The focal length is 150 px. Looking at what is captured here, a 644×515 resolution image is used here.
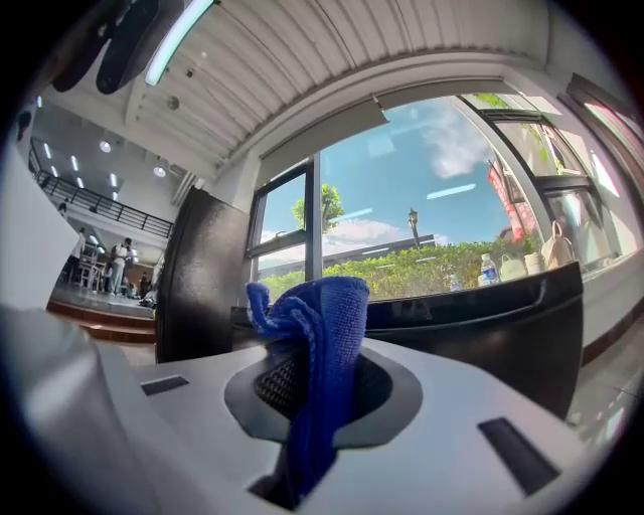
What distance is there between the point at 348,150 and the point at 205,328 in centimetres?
186.4

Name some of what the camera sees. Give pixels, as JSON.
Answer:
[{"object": "cloth", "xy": [316, 361]}]

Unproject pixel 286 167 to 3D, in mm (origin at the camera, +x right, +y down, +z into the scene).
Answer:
(-451, -1062, 1564)

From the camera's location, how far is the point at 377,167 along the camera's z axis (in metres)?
1.162

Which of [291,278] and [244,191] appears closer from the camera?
[291,278]

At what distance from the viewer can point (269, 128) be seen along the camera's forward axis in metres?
1.646

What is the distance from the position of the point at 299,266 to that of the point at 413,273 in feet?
2.822

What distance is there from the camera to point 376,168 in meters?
1.164

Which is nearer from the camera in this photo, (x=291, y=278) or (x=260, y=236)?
(x=291, y=278)

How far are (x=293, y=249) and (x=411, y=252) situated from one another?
0.951 m

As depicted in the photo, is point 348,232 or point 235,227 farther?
point 348,232

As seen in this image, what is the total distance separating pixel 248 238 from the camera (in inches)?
65.57

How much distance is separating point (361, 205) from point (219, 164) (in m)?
2.906

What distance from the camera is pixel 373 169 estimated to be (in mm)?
1173

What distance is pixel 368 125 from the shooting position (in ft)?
3.635

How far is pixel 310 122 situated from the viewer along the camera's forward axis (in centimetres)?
154.9

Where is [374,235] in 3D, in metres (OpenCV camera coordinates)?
(0.348, -0.167, 1.034)

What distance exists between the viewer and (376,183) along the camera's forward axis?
112.8 centimetres
